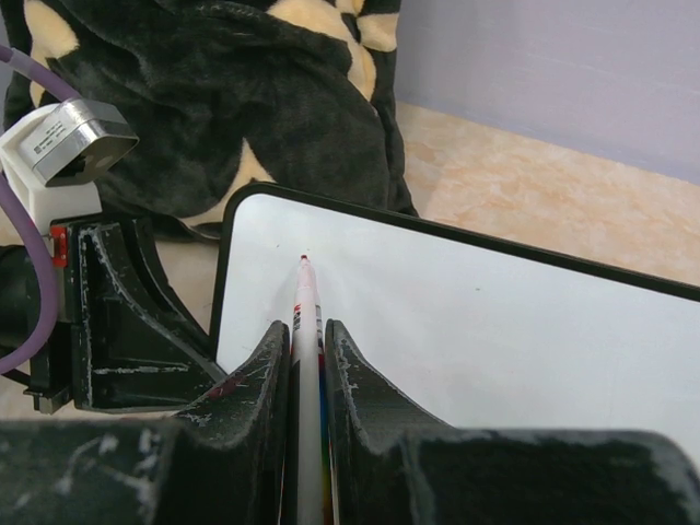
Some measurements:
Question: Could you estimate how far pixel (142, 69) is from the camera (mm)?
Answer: 297 mm

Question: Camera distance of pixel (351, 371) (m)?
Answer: 0.104 m

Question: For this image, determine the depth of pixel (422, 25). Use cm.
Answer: 53.2 cm

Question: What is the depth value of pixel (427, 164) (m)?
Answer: 0.528 m

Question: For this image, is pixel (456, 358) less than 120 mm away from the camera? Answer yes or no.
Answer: No

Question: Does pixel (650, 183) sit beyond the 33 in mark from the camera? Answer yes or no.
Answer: No

